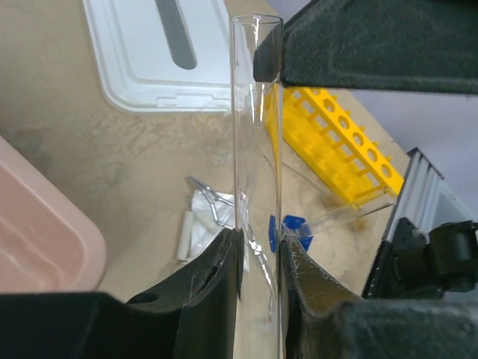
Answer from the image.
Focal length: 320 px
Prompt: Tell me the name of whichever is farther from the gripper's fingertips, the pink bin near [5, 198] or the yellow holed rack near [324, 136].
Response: The yellow holed rack

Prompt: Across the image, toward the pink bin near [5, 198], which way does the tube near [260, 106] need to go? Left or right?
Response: Left

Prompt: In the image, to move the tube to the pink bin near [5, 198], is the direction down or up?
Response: Down

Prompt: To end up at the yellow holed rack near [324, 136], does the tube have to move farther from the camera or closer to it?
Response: Farther

